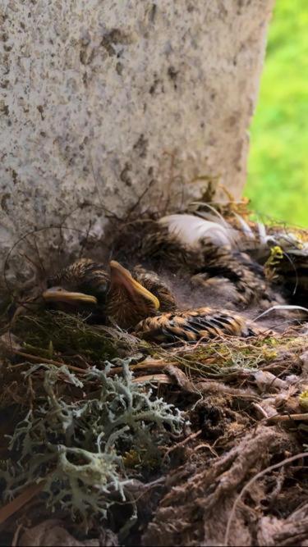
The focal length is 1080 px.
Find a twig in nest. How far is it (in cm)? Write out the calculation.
Location: (46, 362)
Edges: (12, 352), (86, 371)
Size in the image = √((86 - 12)² + (371 - 352)²) = 76 px
Physical size ≈ 3.0 cm
Depth = focal length × physical size / size in the image = 1080 × 3.0 / 76 = 42.6 cm
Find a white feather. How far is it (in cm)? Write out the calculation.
Location: (199, 230)
Edges: (158, 221), (236, 238)
Size in the image = √((236 - 158)² + (238 - 221)²) = 80 px
Physical size ≈ 3.9 cm
Depth = focal length × physical size / size in the image = 1080 × 3.9 / 80 = 52.6 cm
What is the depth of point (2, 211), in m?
0.449
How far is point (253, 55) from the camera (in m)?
0.573
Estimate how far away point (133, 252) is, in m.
0.516
